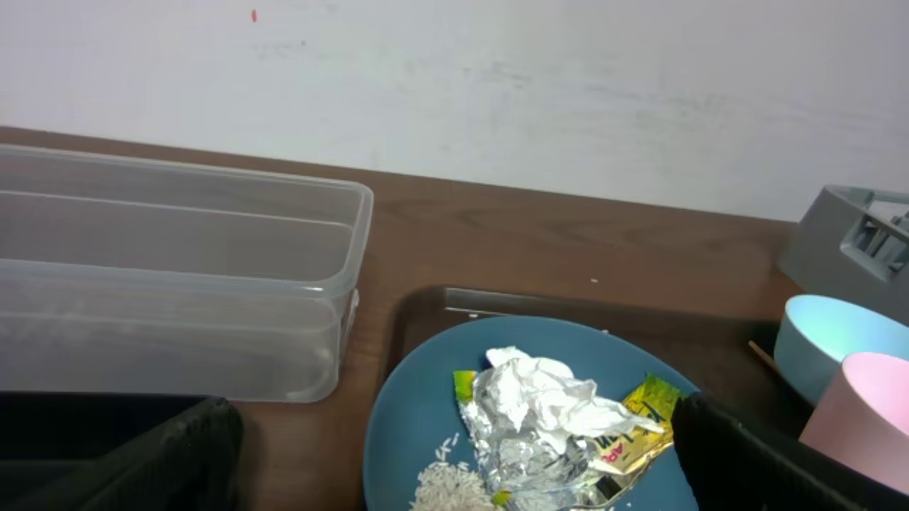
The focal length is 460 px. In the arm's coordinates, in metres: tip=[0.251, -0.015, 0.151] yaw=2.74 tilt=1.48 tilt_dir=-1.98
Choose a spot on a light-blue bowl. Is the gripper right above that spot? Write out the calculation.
Light-blue bowl: at (831, 328)
Where the gripper would land: below the picture
Error right in the picture ≈ 0.338 m
Error up in the picture ≈ 0.235 m
Picture right, in the arm's axes = (cos(yaw), sin(yaw)) = (cos(2.74), sin(2.74)) = (-0.920, 0.391)
Picture up, in the arm's axes = (-sin(yaw), cos(yaw)) = (-0.391, -0.920)
Move = error right × picture right + error up × picture up = 0.338 × (-0.920, 0.391) + 0.235 × (-0.391, -0.920) = (-0.403, -0.084) m
Goal = tip + move = (0.251, -0.015) + (-0.403, -0.084) = (-0.152, -0.099) m
Length of the move = √((-0.403)² + (-0.084)²) = 0.412 m
Lined up (within 0.02 m)? 0.412 ≥ 0.02, so no
